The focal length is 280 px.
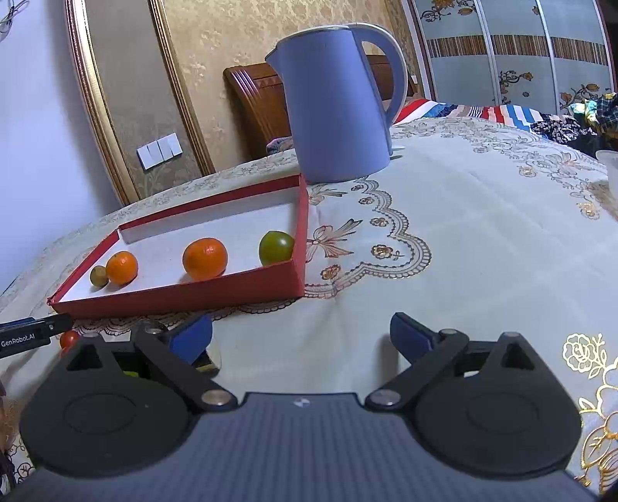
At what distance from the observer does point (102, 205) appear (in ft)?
3.033

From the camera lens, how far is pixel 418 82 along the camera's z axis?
2.329 meters

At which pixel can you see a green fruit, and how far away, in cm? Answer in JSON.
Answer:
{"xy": [275, 247], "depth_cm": 22.6}

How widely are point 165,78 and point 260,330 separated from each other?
113.2cm

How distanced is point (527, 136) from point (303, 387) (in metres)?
0.591

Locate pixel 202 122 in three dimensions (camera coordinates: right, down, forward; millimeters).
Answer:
(-420, -523, 1105)

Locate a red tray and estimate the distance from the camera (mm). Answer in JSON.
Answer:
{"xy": [182, 297], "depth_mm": 215}

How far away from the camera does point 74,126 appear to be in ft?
2.508

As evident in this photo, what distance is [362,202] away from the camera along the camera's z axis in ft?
1.046

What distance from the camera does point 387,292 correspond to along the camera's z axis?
0.190 metres

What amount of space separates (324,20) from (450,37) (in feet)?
6.500

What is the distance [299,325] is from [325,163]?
0.277m

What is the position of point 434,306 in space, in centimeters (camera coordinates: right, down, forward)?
(8.5, 3.9, 16.6)

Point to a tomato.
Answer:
(68, 339)

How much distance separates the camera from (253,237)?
0.309 m

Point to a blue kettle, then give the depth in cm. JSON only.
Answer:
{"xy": [336, 104], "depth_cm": 36.0}

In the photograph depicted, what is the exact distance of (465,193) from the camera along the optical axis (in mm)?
280

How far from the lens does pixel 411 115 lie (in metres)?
1.386

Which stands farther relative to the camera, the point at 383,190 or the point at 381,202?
the point at 383,190

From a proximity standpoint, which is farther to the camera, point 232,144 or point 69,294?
point 232,144

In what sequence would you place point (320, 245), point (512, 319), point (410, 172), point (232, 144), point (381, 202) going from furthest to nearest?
point (232, 144), point (410, 172), point (381, 202), point (320, 245), point (512, 319)
